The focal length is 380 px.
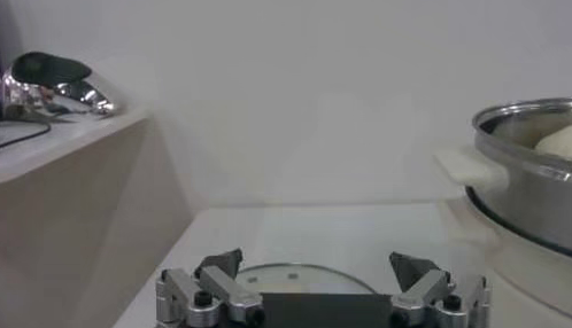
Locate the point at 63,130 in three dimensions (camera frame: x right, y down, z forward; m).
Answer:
(-0.329, -0.050, 0.572)

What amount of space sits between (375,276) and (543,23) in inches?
18.76

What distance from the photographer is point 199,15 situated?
25.72 inches

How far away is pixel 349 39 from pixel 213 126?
291 mm

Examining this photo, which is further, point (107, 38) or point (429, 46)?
point (107, 38)

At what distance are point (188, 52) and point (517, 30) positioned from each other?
54.9 centimetres

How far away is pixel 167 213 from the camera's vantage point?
784 millimetres

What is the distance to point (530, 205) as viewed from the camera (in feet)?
0.958

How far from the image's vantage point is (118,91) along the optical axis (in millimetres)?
713

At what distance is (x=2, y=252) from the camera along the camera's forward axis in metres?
0.879

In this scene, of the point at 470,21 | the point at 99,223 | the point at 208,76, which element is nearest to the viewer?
the point at 470,21

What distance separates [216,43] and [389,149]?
360mm

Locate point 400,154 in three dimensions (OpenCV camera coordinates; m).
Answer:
(0.208, -0.018, 0.676)

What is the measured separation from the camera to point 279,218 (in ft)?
2.251

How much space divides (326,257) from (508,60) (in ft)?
1.430

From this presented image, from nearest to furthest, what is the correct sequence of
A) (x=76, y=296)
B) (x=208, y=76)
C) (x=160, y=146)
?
(x=208, y=76)
(x=160, y=146)
(x=76, y=296)

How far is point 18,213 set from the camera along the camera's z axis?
2.746 ft

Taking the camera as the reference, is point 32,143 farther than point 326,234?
No

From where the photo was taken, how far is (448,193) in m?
0.683

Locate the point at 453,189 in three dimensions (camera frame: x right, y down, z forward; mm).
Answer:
(308, 48, 680)

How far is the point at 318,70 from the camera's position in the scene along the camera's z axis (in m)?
0.653

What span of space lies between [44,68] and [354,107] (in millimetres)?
528

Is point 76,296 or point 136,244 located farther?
point 76,296
